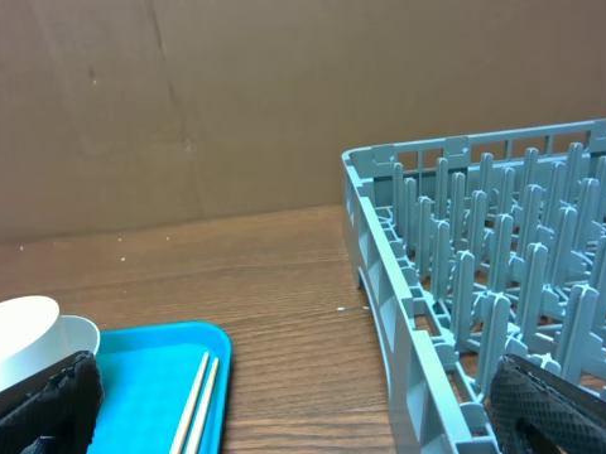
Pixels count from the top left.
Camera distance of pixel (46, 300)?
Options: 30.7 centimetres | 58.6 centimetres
30.7 centimetres
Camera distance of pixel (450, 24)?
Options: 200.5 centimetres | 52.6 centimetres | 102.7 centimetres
52.6 centimetres
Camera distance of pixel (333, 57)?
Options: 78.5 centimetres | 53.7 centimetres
53.7 centimetres
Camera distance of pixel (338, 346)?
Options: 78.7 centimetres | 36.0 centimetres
36.0 centimetres
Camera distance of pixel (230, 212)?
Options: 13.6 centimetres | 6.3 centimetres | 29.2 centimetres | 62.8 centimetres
62.8 centimetres
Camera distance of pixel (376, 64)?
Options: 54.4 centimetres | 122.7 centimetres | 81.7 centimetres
54.4 centimetres
